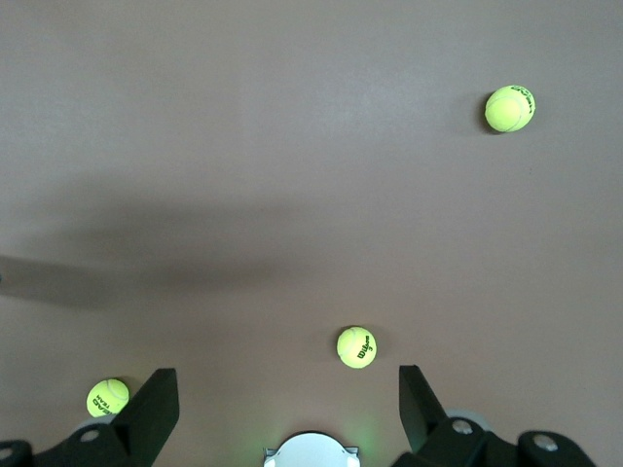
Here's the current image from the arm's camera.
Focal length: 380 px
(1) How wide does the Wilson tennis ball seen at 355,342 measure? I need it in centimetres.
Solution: The breadth of the Wilson tennis ball seen at 355,342 is about 6.7 centimetres.
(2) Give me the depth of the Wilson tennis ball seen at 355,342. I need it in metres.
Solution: The range from the camera to the Wilson tennis ball seen at 355,342 is 0.642 metres.
